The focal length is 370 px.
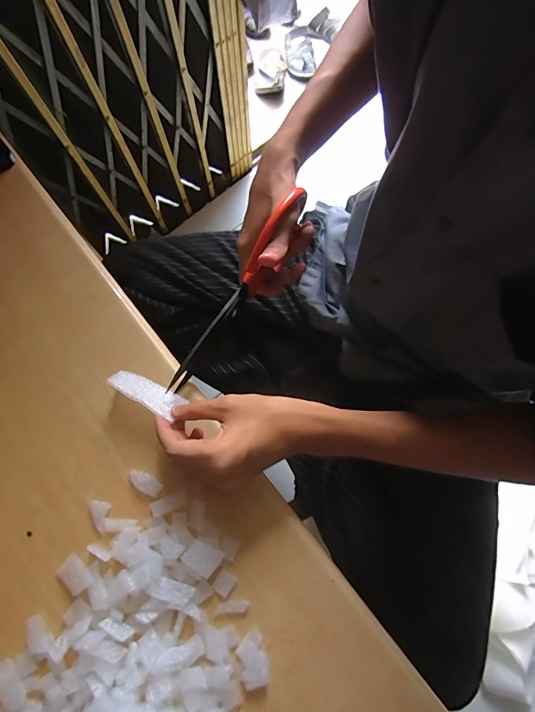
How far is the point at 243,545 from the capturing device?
33.3cm

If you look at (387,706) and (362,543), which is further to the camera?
(362,543)

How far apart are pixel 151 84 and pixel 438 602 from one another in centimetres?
107.6

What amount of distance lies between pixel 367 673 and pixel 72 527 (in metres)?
0.283

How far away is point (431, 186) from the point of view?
0.835ft

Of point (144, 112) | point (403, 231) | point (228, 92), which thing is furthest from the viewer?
point (228, 92)

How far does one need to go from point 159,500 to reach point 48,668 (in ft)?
0.500

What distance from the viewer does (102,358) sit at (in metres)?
0.373

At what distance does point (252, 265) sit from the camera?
0.342 metres

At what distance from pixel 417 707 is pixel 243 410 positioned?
282 mm

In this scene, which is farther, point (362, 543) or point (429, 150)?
point (362, 543)

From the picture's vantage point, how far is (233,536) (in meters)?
0.333

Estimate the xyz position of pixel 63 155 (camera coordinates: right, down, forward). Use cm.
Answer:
(-44.7, -44.1, 82.0)

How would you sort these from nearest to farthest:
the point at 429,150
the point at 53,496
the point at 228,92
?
the point at 429,150
the point at 53,496
the point at 228,92

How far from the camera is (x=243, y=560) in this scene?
33.0 centimetres

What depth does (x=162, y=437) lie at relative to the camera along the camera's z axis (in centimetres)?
31.1

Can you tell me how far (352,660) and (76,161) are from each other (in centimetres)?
99.5

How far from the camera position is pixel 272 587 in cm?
32.7

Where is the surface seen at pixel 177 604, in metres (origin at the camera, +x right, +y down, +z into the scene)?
(-0.075, 0.206, 0.310)

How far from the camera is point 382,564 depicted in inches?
18.54

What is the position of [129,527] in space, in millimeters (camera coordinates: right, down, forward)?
(-122, 152, 332)

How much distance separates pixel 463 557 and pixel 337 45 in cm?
58.9
